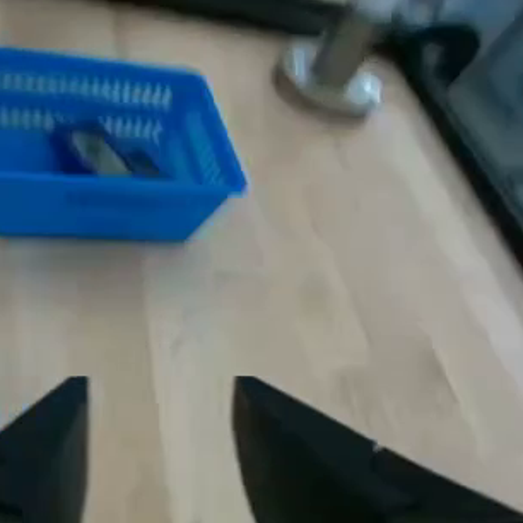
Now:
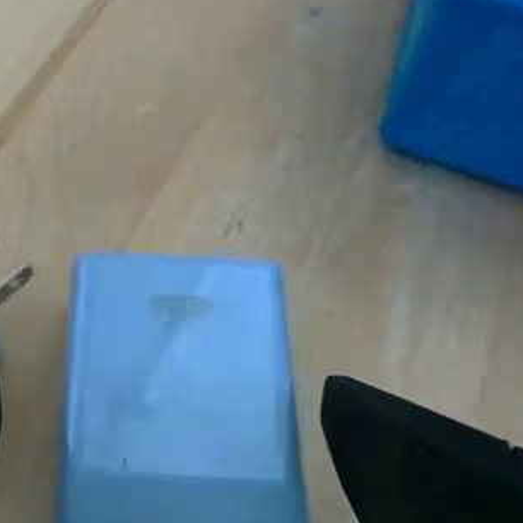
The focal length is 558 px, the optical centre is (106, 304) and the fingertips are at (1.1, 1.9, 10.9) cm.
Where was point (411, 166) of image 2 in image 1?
[13, 239]
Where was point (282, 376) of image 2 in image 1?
out of view
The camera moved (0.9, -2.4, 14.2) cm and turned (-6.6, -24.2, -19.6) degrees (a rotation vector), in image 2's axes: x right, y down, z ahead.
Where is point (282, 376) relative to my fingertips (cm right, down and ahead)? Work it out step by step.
Match in image 1: out of view, so can't triangulate
Depth by eye ≈ 10.5 cm
Right of the camera = (x - centre x) · depth / focal length = (282 - 106) · 10.5 / 558 = 3.3 cm
Down from the camera = (y - centre y) · depth / focal length = (376 - 304) · 10.5 / 558 = 1.4 cm
From the fingertips = (right, down, depth) - fingertips = (3.3, 1.4, 10.5) - (1.1, 1.9, 10.9) = (2.2, -0.5, -0.4) cm
If I closed now, would that point be between the fingertips? maybe
